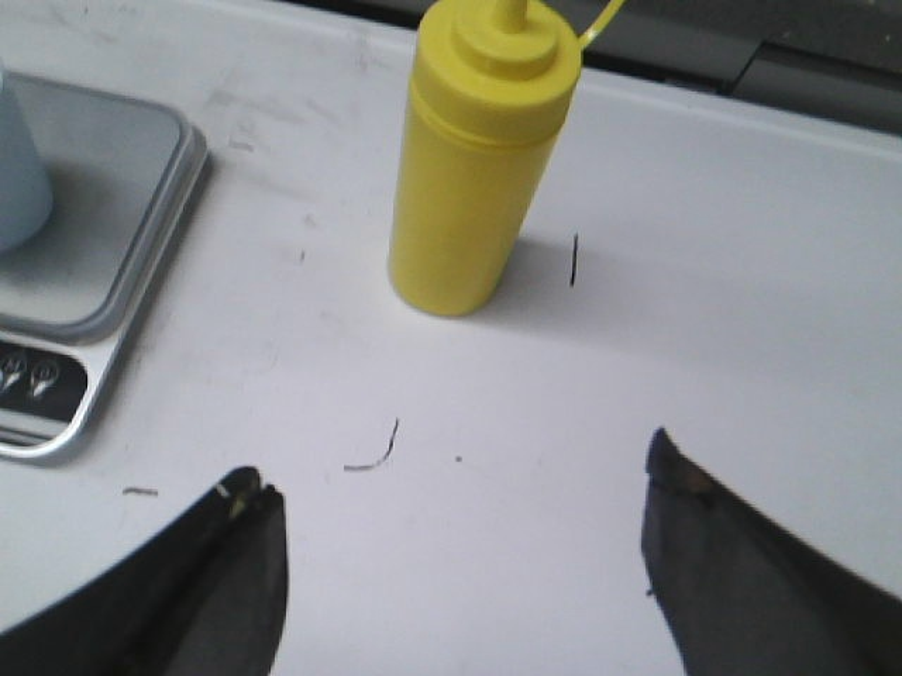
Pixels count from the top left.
- in gripper-cam coordinates, is the bottle seen at (496,62) an up move or a down move?
- Up.
- Is the bottle seen at (496,62) left or right of the gripper, and by how much, in centimetres?
- Right: 1.3 cm.
- For the fingertips to meet the silver digital scale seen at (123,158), what sideways, vertical and forward/back shift is required, in centimetres?
- Left: 16.9 cm; up: 2.4 cm; forward: 26.3 cm.
